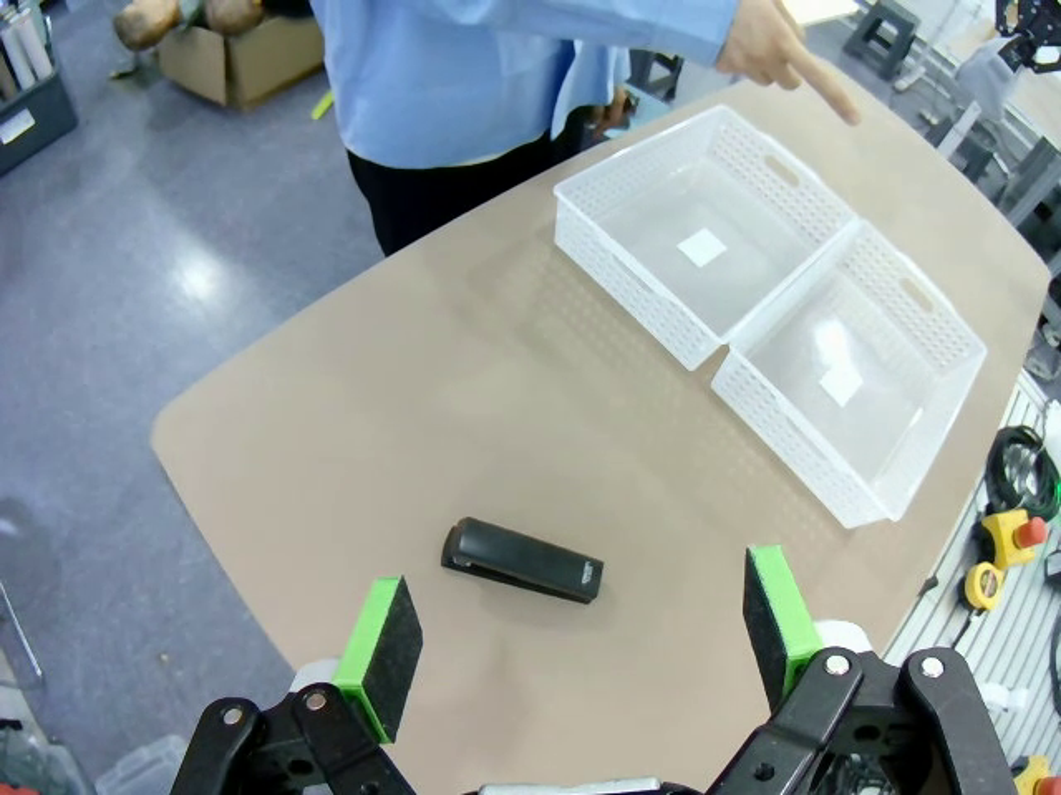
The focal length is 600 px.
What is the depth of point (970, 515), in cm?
69.7
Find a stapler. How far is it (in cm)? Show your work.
Pixel: (523, 562)
Edges: (447, 539), (599, 581)
Size in the image = sqrt((599 - 447)**2 + (581 - 539)**2) = 158 px
Real size ~ 11.5 cm
Depth = focal length * real size / size in the image = 600 * 11.5 / 158 = 43.7 cm
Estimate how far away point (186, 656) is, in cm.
113.0
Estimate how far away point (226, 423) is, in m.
0.472
